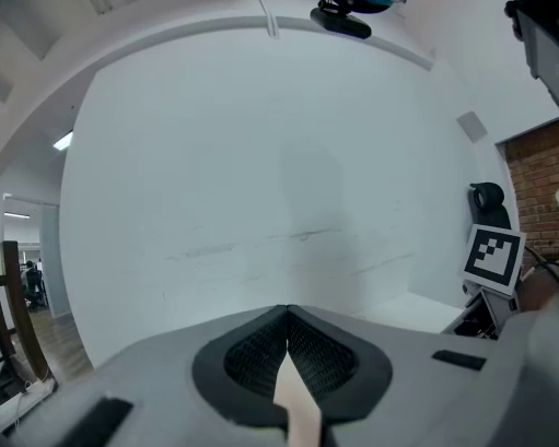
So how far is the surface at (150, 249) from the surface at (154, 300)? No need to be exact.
16 centimeters

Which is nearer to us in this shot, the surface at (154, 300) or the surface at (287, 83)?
the surface at (154, 300)

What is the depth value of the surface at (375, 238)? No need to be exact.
51 centimeters

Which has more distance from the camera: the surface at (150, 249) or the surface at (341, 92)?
the surface at (341, 92)

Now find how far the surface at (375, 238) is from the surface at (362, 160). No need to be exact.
28 centimeters

